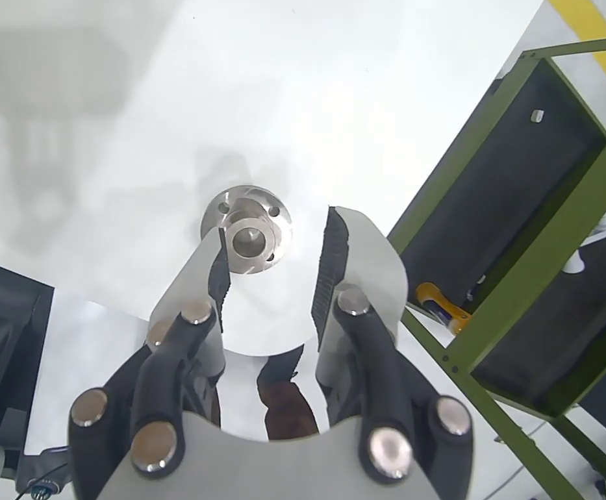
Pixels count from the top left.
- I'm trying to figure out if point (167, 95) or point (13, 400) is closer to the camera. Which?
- Point (167, 95)
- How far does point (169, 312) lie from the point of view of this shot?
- 0.088 meters
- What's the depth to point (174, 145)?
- 0.166 meters
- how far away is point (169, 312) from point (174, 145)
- 0.114 meters
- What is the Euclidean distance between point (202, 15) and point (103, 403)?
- 0.171 meters
